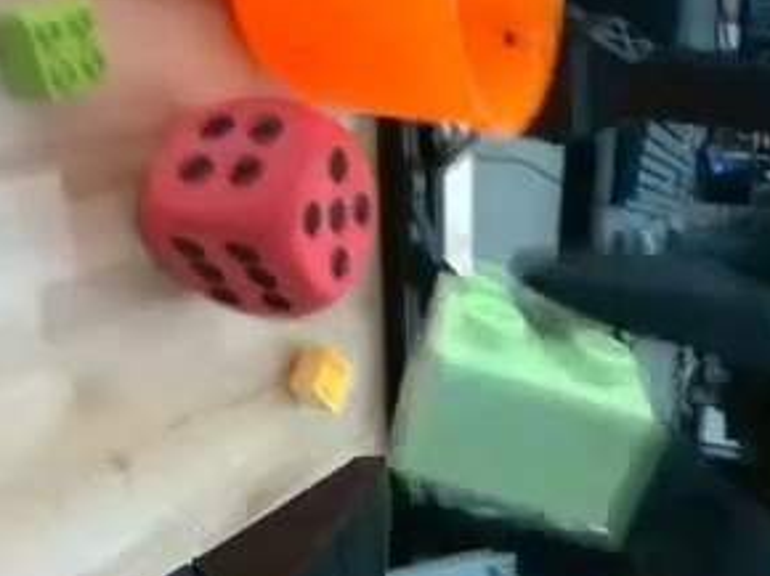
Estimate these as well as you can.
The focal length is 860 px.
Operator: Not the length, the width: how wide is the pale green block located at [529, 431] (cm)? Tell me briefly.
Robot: The pale green block located at [529, 431]: about 3.6 centimeters.
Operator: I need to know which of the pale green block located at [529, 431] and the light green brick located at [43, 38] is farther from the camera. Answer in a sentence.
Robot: The light green brick, it's more distant.
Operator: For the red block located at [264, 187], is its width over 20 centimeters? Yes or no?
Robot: No.
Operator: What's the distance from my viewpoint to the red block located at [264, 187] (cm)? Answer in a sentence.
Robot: It's about 37.1 centimeters away.
